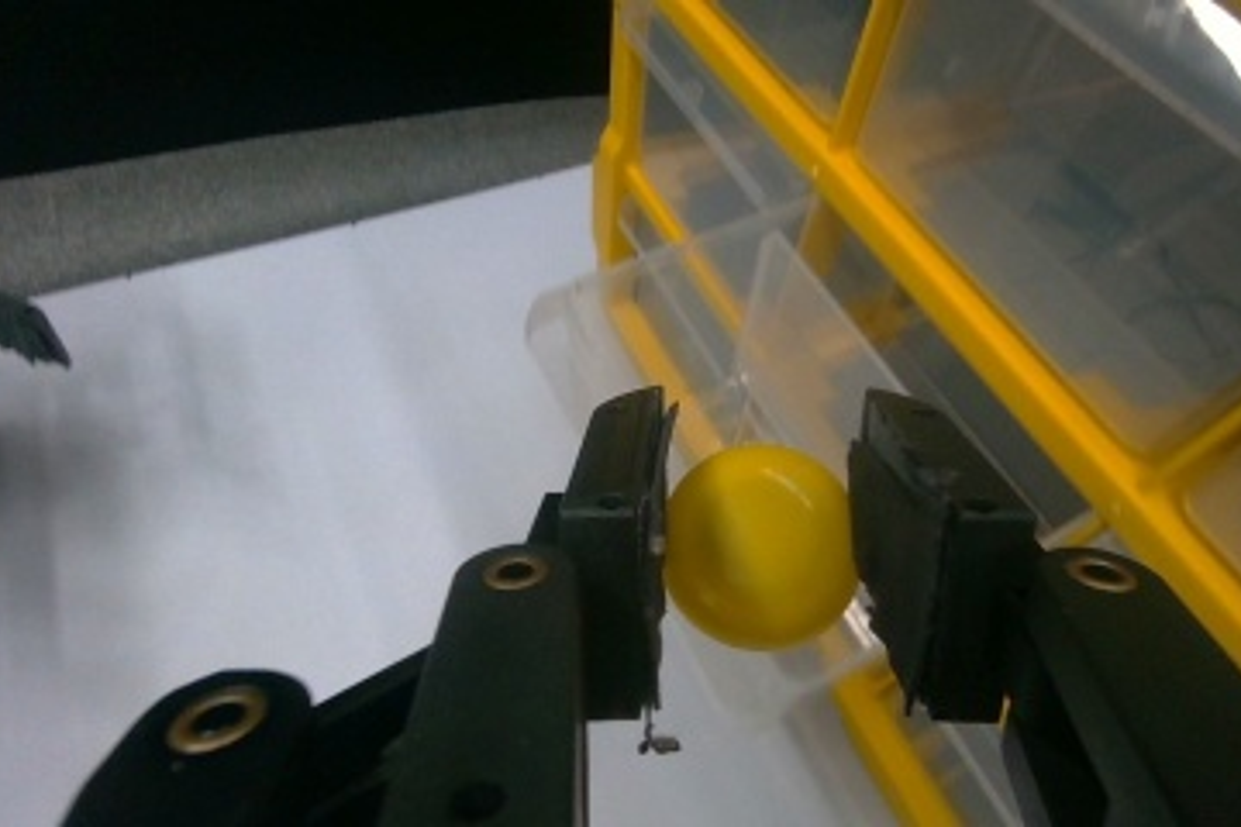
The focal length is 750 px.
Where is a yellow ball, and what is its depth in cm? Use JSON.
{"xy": [756, 542], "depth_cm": 8.5}
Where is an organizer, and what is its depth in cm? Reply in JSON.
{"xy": [1042, 215], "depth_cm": 16.6}
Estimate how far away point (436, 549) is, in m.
0.359
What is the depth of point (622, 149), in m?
0.340
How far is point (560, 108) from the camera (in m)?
1.461
